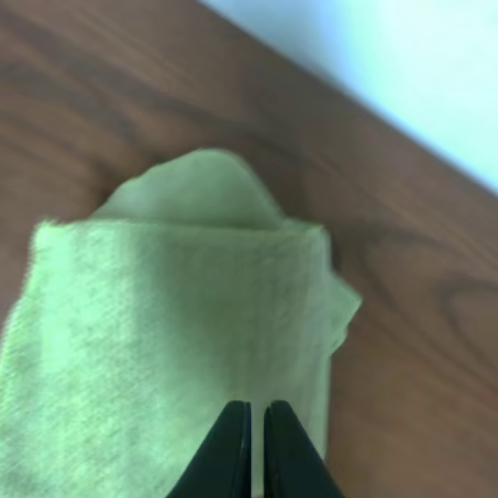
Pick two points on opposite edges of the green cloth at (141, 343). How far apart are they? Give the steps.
Physical span ≈ 15.3 cm
Opposite edges: (11, 312), (328, 388)
Span in pixels = √((328 − 11)² + (388 − 312)²) = 326 px
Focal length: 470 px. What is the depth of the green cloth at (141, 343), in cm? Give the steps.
Depth = focal length × physical span ÷ span in pixels = 470 × 15.3 ÷ 326 = 22.1 cm
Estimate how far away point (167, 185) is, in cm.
21.7
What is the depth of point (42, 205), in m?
0.273
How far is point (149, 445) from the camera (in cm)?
19.9
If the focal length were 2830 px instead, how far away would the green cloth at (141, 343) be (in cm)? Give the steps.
Depth = focal length × physical span ÷ span in pixels = 2830 × 15.3 ÷ 326 = 132.8 cm
